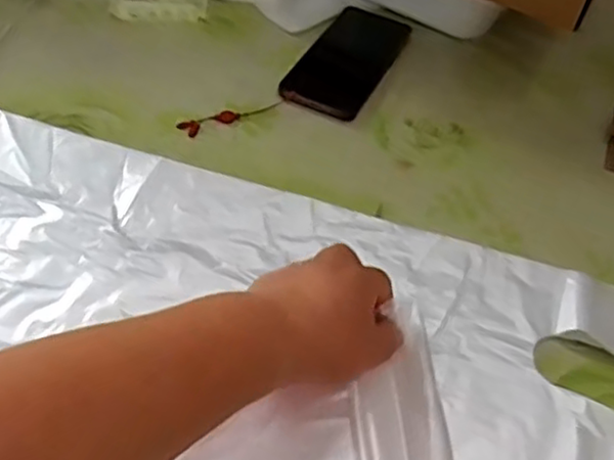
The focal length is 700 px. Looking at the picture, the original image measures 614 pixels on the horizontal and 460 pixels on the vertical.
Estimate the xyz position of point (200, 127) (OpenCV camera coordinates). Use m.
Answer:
(-0.092, -0.089, 0.607)

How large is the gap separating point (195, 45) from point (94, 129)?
0.458 ft

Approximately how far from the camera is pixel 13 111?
0.60 m

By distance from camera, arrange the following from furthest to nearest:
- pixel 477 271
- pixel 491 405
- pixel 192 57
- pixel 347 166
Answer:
pixel 192 57
pixel 347 166
pixel 477 271
pixel 491 405

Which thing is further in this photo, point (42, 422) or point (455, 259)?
point (455, 259)

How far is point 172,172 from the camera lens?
0.56 m

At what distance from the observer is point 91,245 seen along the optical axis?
0.51 metres

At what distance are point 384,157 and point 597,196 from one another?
0.609ft

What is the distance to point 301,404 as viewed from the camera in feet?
1.47

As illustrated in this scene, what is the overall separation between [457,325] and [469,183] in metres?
0.15

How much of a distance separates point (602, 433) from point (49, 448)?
1.107 ft

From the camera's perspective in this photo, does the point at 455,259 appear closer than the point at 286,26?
Yes

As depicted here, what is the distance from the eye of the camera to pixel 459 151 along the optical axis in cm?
61.3

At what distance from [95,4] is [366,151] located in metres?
0.32

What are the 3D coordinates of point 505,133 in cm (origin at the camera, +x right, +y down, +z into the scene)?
(18.3, -8.9, 63.2)

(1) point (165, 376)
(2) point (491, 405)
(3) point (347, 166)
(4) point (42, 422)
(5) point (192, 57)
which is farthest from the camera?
(5) point (192, 57)

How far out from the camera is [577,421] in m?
0.45

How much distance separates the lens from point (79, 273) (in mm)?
499

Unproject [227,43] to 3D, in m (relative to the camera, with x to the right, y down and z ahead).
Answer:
(-0.077, -0.183, 0.681)

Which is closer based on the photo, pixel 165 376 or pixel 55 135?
pixel 165 376

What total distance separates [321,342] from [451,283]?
0.17 meters

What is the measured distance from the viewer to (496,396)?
0.46 m

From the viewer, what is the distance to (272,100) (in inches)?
25.13
